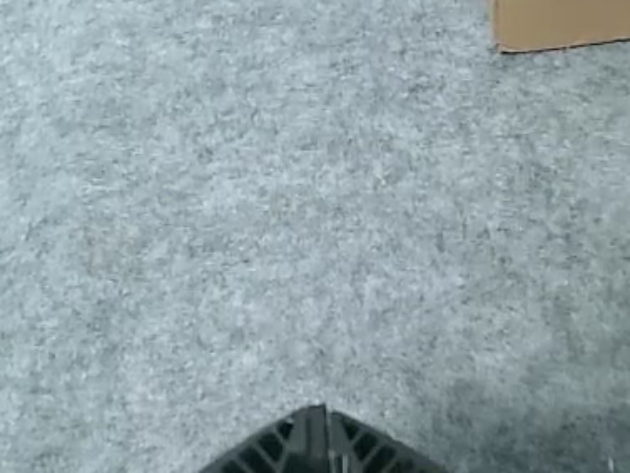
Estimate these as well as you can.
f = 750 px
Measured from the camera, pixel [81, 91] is 28.2 centimeters away.
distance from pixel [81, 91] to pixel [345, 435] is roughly 20.4 centimeters
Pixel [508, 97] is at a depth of 24.1 centimeters.
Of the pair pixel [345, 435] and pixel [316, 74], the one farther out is pixel [316, 74].
